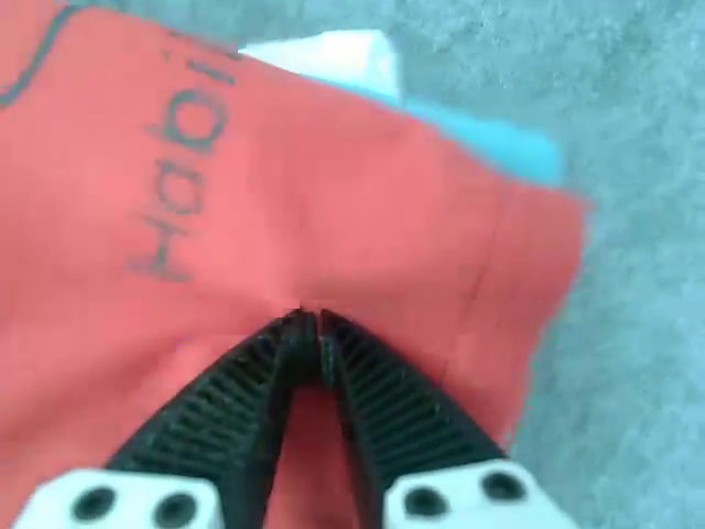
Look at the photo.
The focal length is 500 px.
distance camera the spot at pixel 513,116 roughly 16.3 centimeters
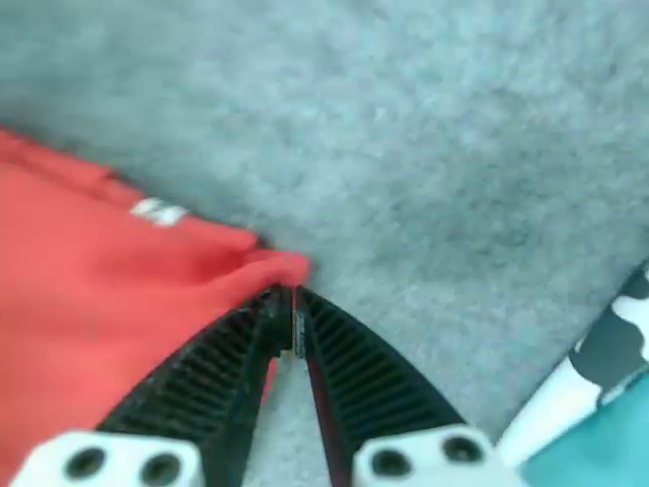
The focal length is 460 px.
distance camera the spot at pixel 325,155 roughly 11.6 centimeters
